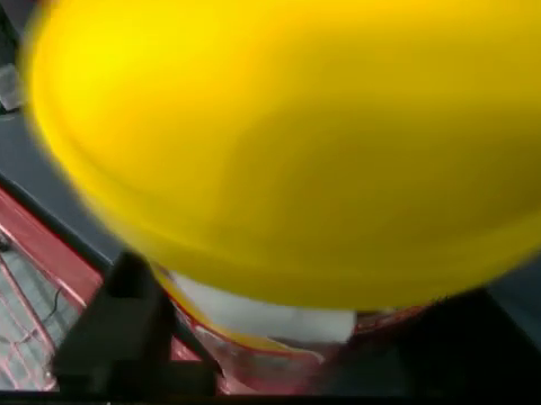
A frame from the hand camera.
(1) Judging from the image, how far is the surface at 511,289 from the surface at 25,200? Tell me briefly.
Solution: It's about 33.4 cm.
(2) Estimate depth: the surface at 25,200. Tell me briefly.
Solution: 26.1 cm, roughly.
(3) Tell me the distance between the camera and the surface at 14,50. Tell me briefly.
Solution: I'd say 27.5 cm.
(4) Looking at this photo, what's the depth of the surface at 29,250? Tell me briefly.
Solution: I'd estimate 27.5 cm.
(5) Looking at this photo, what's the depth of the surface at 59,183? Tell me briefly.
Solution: Looks like 26.7 cm.
